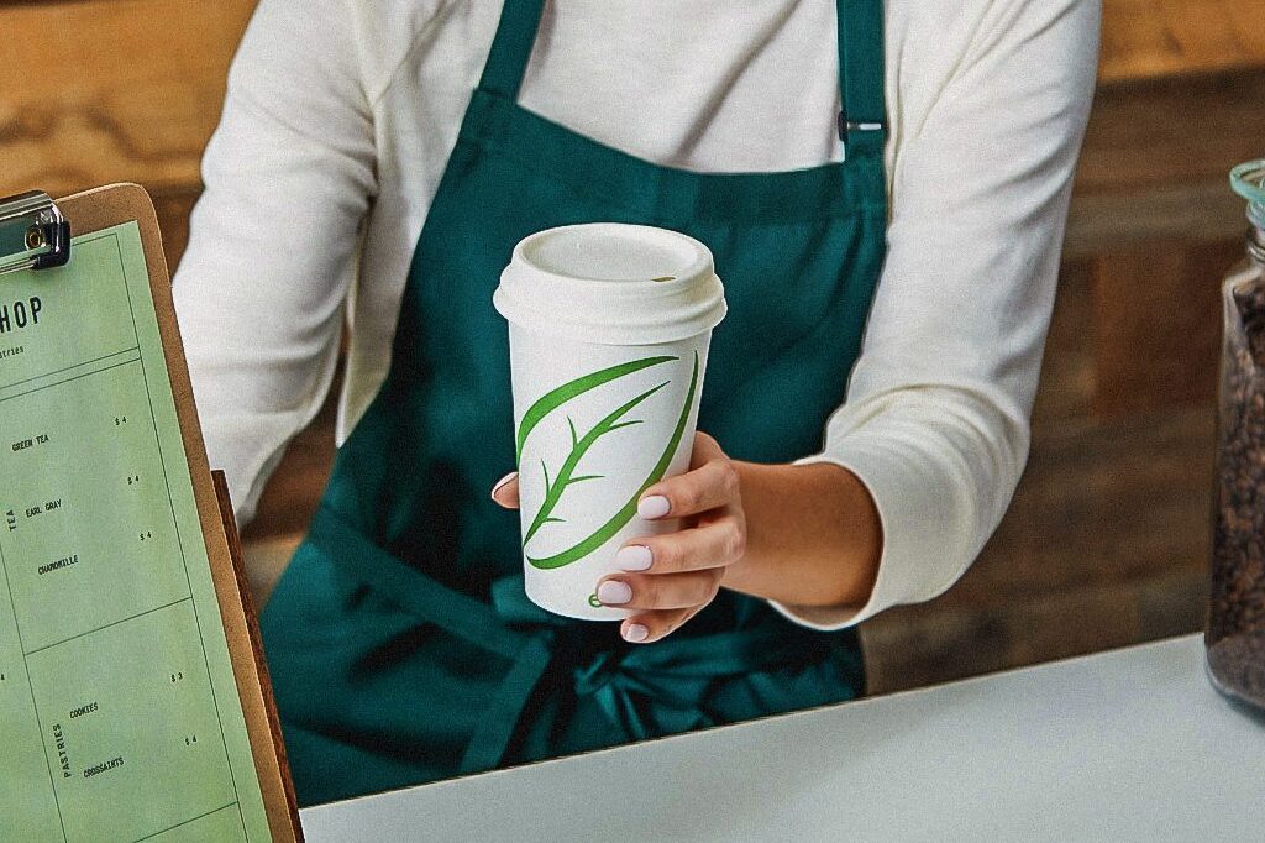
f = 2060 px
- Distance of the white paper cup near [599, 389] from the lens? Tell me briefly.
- Along the camera's viewing axis, the white paper cup near [599, 389] is 81 centimetres out.
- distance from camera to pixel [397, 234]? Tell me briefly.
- Pixel [397, 234] is at a depth of 110 centimetres.
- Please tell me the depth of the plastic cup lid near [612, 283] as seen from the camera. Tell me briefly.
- The camera sees the plastic cup lid near [612, 283] at a depth of 79 centimetres.
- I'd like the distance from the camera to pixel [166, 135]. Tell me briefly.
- The camera sees pixel [166, 135] at a depth of 104 centimetres.
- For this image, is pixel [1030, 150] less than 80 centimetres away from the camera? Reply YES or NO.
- NO
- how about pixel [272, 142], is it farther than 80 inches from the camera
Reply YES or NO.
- NO
